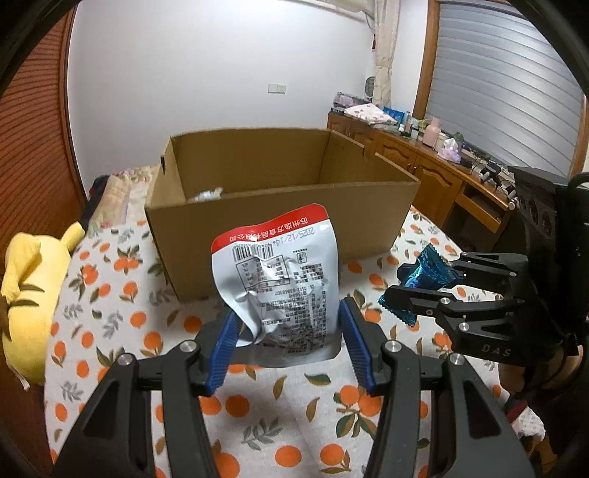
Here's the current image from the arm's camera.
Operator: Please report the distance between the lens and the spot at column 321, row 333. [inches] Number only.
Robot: 4.4
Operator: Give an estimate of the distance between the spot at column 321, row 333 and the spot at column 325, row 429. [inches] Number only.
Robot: 4.5
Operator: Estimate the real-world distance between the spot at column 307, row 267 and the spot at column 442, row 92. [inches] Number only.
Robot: 83.4
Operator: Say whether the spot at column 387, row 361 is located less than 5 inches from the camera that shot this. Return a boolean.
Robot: true
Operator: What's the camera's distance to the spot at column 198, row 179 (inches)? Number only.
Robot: 14.2
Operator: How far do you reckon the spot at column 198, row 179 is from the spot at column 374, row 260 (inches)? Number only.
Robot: 12.5
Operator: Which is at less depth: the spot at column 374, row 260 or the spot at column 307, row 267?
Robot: spot at column 307, row 267
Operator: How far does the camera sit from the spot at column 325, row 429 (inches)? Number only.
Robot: 5.6
